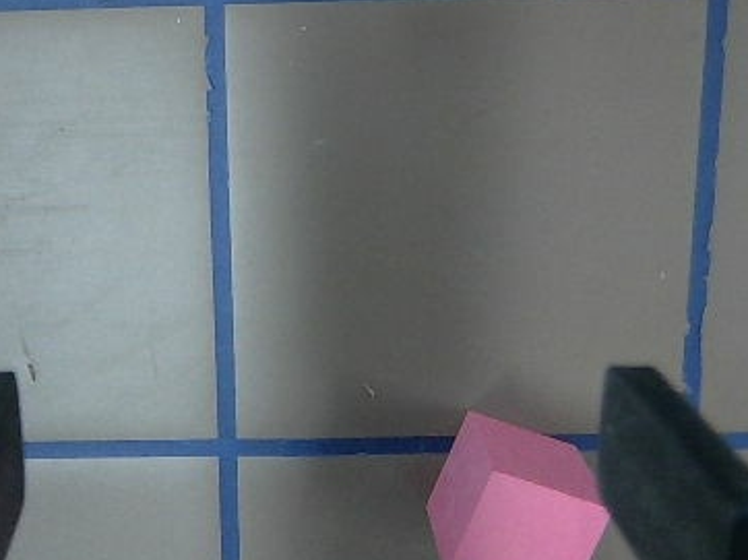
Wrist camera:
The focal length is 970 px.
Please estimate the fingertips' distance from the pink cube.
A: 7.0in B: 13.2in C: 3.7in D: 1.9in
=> B
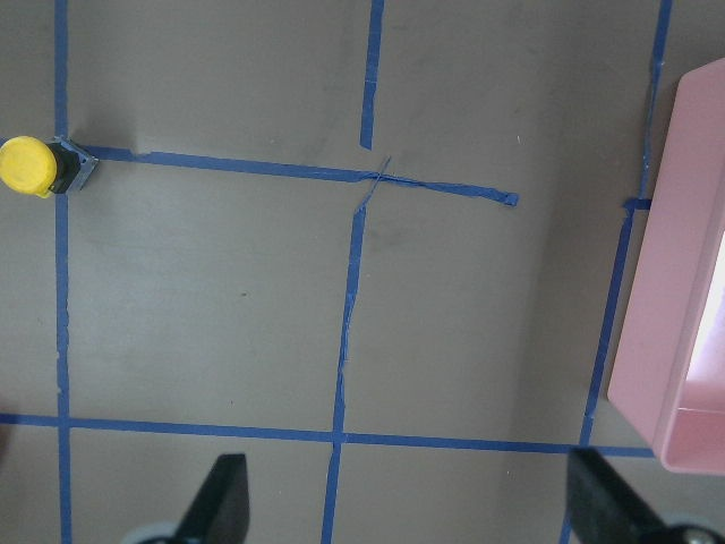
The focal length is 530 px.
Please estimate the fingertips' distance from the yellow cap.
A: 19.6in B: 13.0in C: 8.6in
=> B
